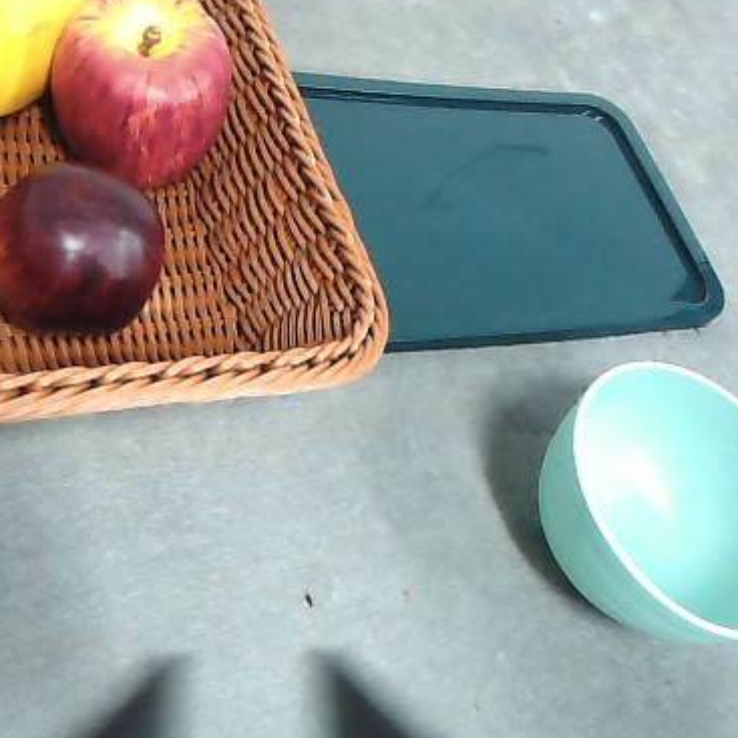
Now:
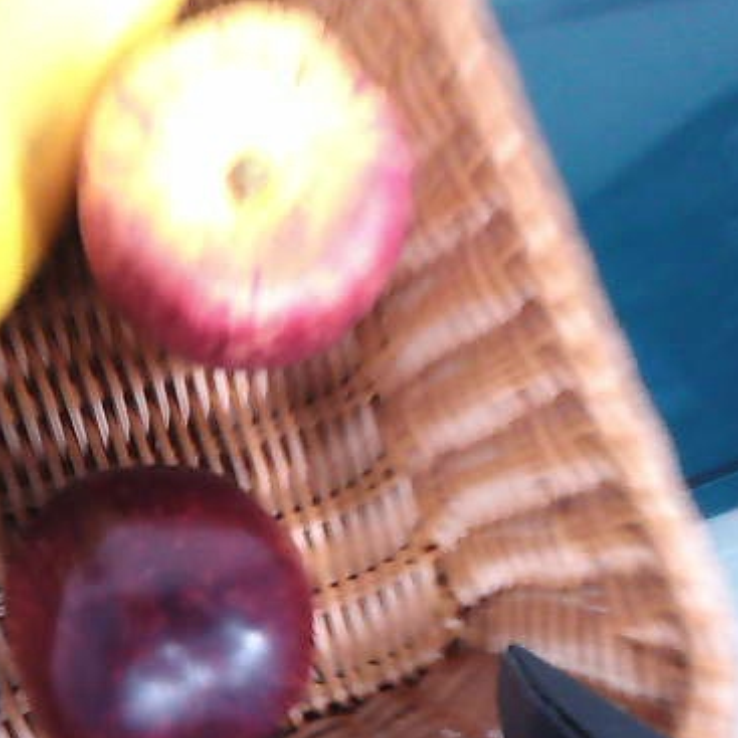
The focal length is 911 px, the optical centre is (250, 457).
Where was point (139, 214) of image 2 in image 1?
[94, 37]
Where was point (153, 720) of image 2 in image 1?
[70, 254]
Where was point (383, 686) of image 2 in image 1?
hidden
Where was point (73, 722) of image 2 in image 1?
[26, 247]
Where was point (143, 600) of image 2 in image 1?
[76, 185]
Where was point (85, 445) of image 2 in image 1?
hidden
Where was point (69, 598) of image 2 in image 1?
[35, 180]
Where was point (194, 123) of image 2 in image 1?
[126, 10]
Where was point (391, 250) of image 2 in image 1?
[220, 90]
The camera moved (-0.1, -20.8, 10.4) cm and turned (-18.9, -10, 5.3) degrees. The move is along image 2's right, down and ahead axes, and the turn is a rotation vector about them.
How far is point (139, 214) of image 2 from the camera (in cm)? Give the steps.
In image 1: (94, 37)
Lens distortion: small
With the camera's turn undone = (94, 37) rotated by (18.9, 10, -5.3) degrees = (175, -382)
Disparity in y = -382 - 214 = -596 px
Pixels from centre = -382 - 457 = -839 px
Depth = (focal length · move down - pixels from centre · move ahead) / disparity = (911 · (-20.8) - (-839) · 10.4) / (-596) = (-18948.8 - (-8725.6)) / (-596) = -10223.2 / (-596) = 17.2 cm
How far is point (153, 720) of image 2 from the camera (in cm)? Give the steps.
In image 1: (70, 254)
Lens distortion: small
With the camera's turn undone = (70, 254) rotated by (18.9, 10, -5.3) degrees = (184, -78)
Disparity in y = -78 - 720 = -798 px
Pixels from centre = -78 - 457 = -535 px
Depth = (focal length · move down - pixels from centre · move ahead) / disparity = (911 · (-20.8) - (-535) · 10.4) / (-798) = (-18948.8 - (-5564)) / (-798) = -13384.8 / (-798) = 16.8 cm
